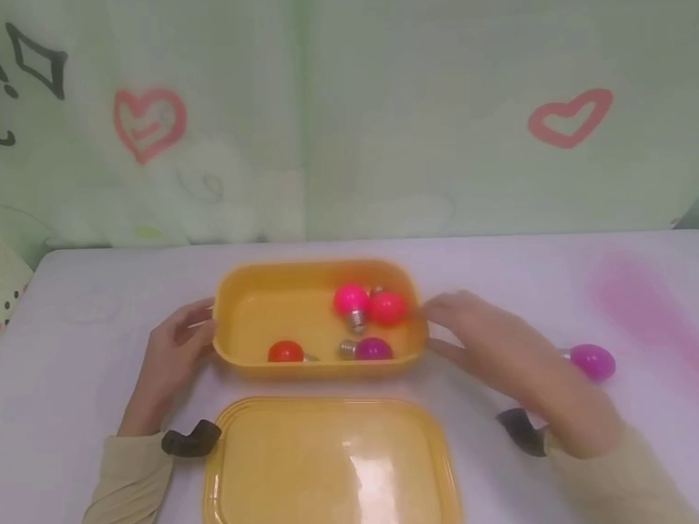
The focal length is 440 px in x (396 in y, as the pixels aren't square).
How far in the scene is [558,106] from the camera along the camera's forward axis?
1.855 ft

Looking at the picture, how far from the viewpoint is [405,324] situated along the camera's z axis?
57.6 centimetres

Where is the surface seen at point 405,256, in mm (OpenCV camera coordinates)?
(81, -9, 702)

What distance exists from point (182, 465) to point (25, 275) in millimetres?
405

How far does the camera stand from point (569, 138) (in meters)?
0.60

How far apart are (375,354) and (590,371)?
222 mm

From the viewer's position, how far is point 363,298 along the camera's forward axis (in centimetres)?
57.7

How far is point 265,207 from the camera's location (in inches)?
25.41

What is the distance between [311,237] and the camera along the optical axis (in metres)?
0.70

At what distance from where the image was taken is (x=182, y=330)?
1.589 feet

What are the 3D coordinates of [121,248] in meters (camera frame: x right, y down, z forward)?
(-0.373, -0.025, 0.676)

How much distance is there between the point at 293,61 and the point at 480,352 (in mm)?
389

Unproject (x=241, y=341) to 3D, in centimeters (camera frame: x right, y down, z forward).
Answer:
(-13.8, 11.5, 56.3)

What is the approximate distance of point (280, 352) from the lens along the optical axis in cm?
52.0

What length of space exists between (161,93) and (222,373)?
393 mm

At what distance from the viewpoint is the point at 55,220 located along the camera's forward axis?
0.62m
